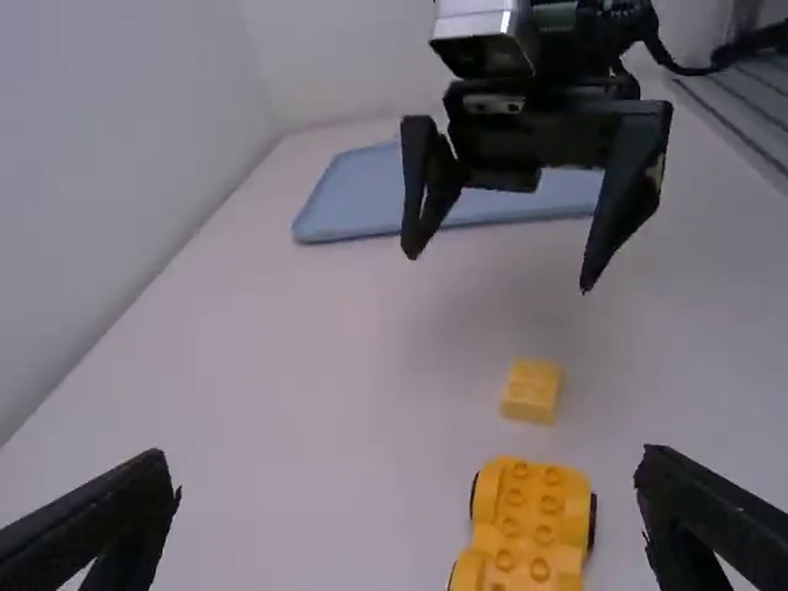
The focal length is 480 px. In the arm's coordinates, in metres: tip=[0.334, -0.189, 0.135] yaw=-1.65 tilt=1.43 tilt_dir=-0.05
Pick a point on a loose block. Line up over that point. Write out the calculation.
Loose block: at (532, 389)
Where the gripper would land: below the picture
Error right in the picture ~ 0.044 m
Error up in the picture ~ 0.163 m
Picture right, in the arm's axes = (cos(yaw), sin(yaw)) = (cos(-1.65), sin(-1.65)) = (-0.079, -0.997)
Picture up, in the arm's axes = (-sin(yaw), cos(yaw)) = (0.997, -0.079)
Move = error right * picture right + error up * picture up = 0.044 * (-0.079, -0.997) + 0.163 * (0.997, -0.079) = (0.159, -0.057) m
Target = tip + move = (0.334, -0.189) + (0.159, -0.057) = (0.493, -0.246) m
Length of the move = sqrt(0.159**2 + (-0.057)**2) = 0.169 m
Already lined up (within 0.02 m)? 0.169 >= 0.02, so no
